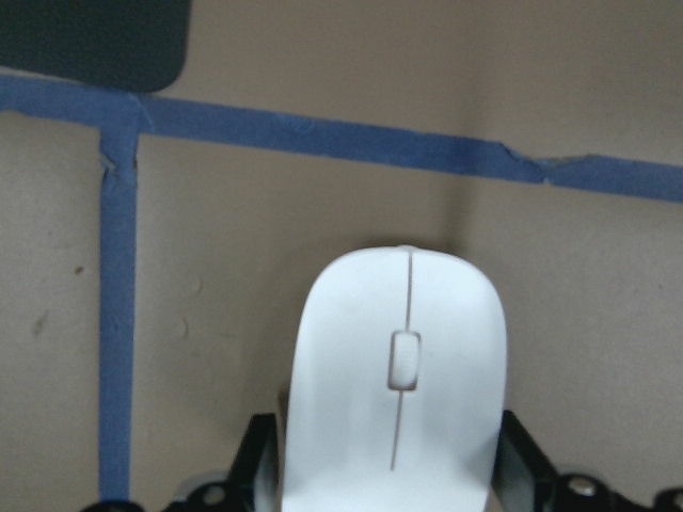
> Tell me how far into the scene the spot at pixel x=496, y=188 sits, measured from the camera.
Around 5.4 in.
> I'm trying to figure out if the spot at pixel x=403, y=385 or the spot at pixel x=33, y=484 is closer to the camera. Which?
The spot at pixel x=403, y=385.
> Quick one: the spot at pixel x=553, y=477 nearer the lens than the spot at pixel x=542, y=344?
Yep.
